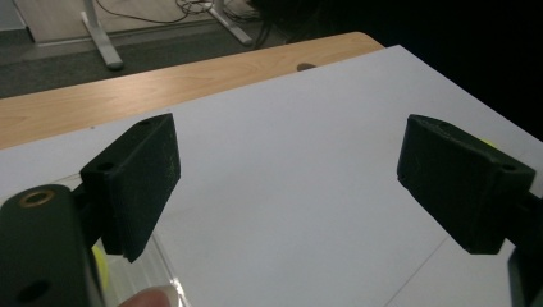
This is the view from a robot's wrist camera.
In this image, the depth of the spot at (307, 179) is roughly 31 cm.
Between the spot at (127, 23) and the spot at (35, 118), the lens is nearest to the spot at (35, 118).
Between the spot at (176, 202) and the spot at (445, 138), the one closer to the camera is the spot at (445, 138).
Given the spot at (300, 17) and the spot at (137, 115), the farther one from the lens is the spot at (300, 17).
